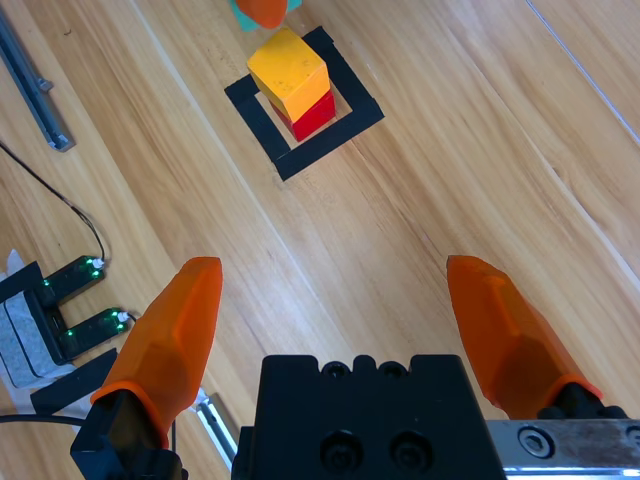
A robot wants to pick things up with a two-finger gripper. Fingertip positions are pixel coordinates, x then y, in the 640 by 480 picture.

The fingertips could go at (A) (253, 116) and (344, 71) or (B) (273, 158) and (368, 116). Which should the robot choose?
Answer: A

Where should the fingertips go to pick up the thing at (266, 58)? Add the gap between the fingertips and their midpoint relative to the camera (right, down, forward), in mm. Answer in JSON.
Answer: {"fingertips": [[246, 123], [342, 51]], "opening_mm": 89, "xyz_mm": [-19, -120, 290]}

